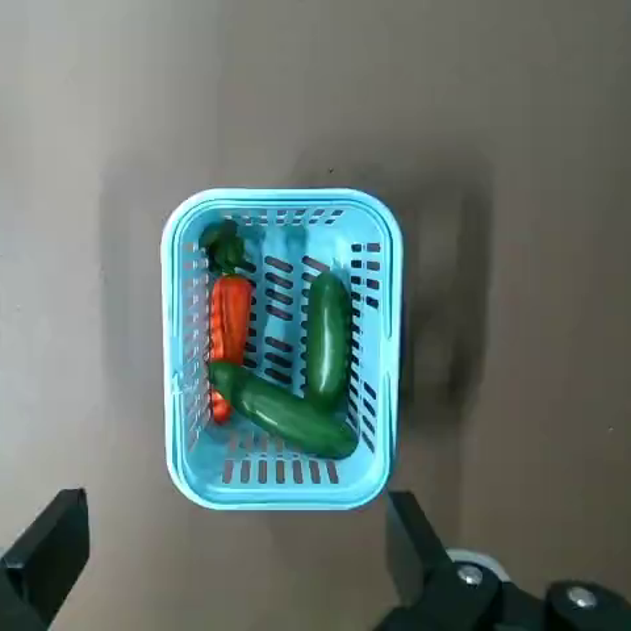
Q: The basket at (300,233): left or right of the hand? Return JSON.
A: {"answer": "right"}
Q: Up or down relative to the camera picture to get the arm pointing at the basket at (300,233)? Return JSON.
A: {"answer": "up"}
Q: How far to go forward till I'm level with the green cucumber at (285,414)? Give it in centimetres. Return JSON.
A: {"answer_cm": 34.5}
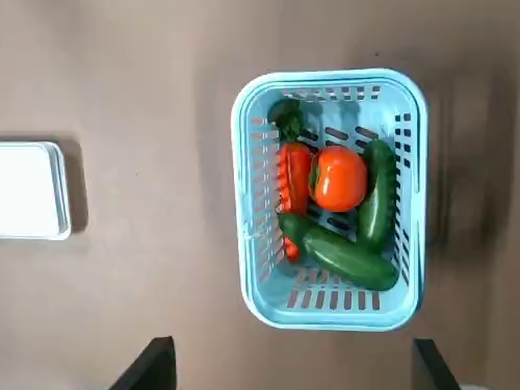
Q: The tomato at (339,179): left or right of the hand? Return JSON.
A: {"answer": "right"}
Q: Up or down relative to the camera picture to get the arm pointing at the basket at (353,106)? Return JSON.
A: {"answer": "up"}
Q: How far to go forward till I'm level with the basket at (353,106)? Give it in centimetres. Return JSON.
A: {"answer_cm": 40.5}
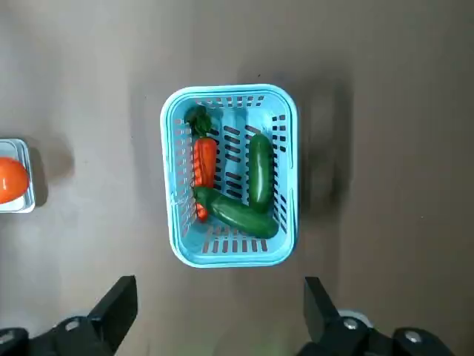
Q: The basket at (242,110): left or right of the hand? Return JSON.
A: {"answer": "right"}
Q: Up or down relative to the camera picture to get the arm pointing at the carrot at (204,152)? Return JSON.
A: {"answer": "up"}
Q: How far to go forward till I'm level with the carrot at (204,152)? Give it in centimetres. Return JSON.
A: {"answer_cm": 38.6}
